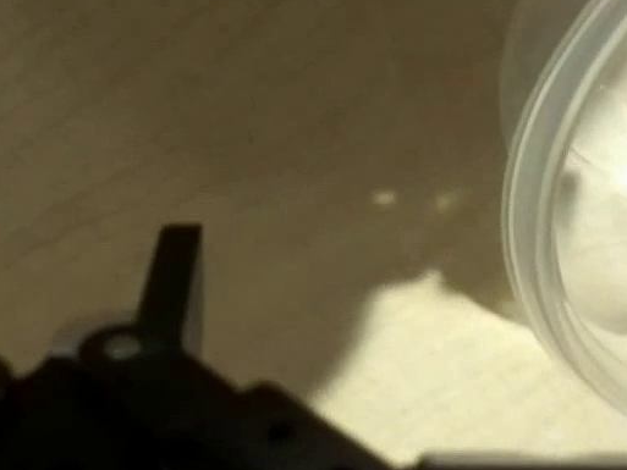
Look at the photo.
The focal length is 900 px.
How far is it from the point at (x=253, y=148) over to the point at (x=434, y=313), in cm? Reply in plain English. I get 8.1 cm.
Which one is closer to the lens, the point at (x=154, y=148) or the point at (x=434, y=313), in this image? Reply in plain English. The point at (x=154, y=148) is closest.
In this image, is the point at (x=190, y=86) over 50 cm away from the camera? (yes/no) No.
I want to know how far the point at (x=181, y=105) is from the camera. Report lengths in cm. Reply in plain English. Roughly 23.1 cm.
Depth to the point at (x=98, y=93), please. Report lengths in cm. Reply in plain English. Roughly 22.7 cm.
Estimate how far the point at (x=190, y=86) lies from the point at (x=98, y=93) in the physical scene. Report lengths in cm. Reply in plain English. It's about 2.4 cm.
